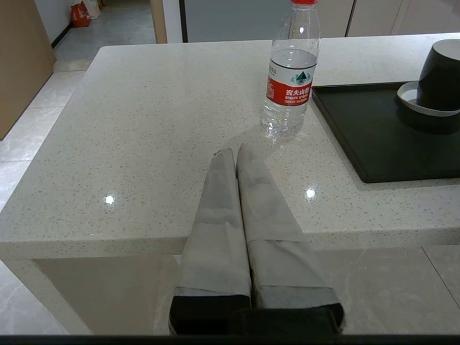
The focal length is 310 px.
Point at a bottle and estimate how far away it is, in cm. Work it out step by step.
Pixel: (290, 72)
Opposite edges: (268, 67), (314, 74)
Size in pixels = sqrt((314 - 268)**2 + (74 - 67)**2) = 47 px
True size ~ 6.2 cm
Distance = focal length * true size / size in pixels = 310 * 6.2 / 47 = 40.9 cm
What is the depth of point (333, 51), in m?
0.714
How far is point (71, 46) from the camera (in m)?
3.535
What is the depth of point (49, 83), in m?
2.838
